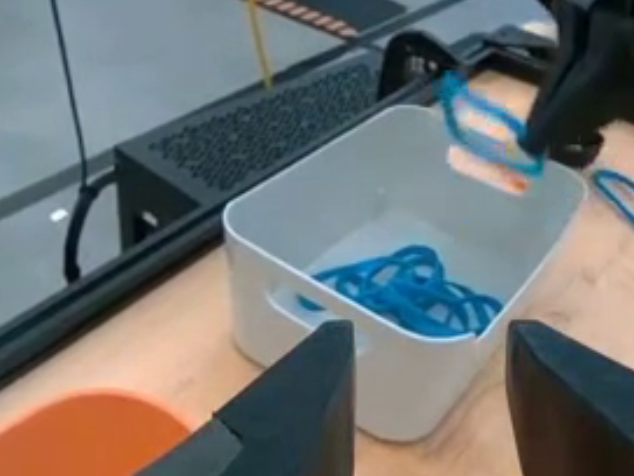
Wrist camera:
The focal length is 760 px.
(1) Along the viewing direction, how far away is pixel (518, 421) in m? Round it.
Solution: Pixel (518, 421) is at a depth of 0.10 meters.
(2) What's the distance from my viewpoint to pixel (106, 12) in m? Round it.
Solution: From where the picture was taken, pixel (106, 12) is about 2.90 meters away.
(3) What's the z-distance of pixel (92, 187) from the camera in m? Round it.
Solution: The distance between the camera and pixel (92, 187) comes out to 1.38 meters.
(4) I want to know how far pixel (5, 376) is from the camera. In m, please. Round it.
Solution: The camera sees pixel (5, 376) at a depth of 0.38 meters.
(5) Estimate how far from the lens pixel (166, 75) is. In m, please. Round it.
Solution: The camera sees pixel (166, 75) at a depth of 2.55 meters.
